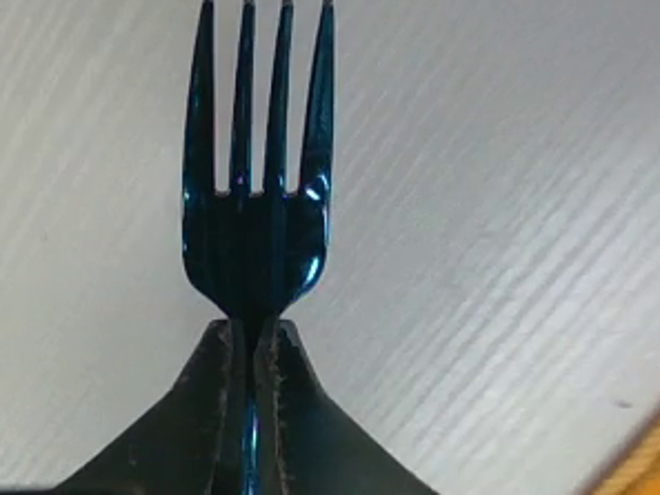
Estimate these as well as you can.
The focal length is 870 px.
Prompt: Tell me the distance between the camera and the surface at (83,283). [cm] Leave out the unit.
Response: 19.5

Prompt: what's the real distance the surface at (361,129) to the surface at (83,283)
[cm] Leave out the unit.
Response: 7.2

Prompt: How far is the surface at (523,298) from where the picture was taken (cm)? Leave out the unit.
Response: 19.6

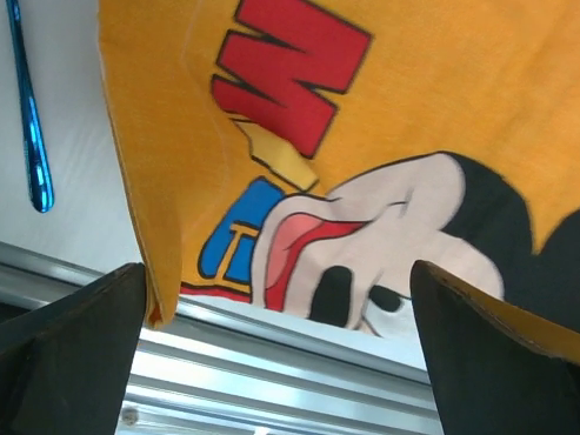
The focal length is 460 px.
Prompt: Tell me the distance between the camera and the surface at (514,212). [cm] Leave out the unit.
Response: 33.8

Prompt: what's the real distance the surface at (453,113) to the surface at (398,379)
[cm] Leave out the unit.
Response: 23.6

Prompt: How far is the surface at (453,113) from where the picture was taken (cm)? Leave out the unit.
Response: 28.1

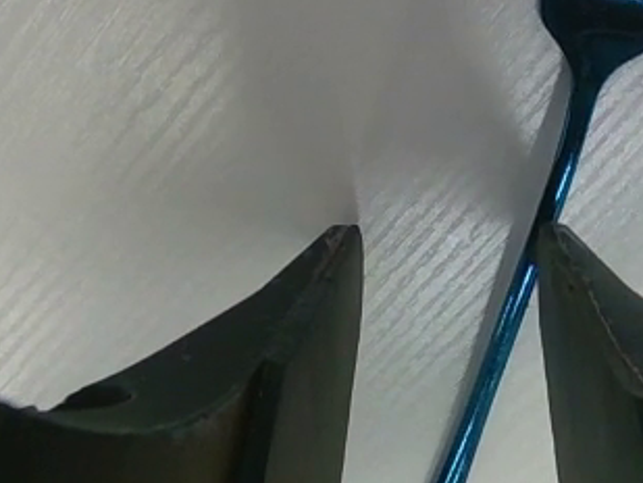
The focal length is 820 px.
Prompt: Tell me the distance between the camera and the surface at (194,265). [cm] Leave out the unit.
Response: 15.8

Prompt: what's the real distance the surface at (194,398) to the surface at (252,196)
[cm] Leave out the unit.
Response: 7.6

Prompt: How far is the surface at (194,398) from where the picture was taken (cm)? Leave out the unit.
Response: 7.7

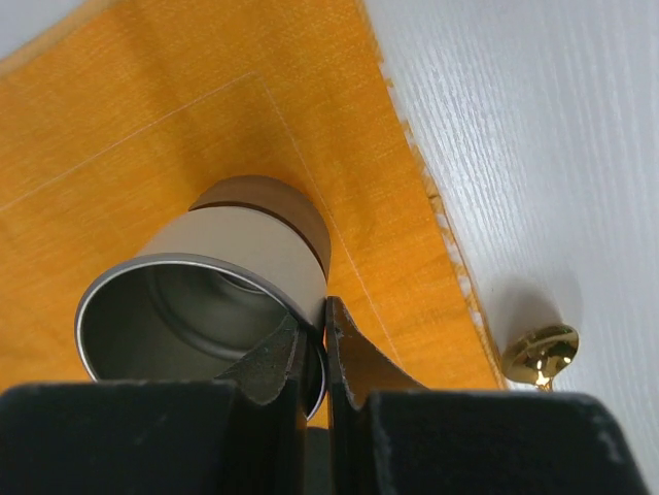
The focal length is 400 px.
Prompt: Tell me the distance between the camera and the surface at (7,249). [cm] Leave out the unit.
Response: 20.7

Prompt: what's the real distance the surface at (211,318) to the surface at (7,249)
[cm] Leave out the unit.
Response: 12.6

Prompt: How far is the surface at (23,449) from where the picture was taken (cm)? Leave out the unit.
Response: 3.0

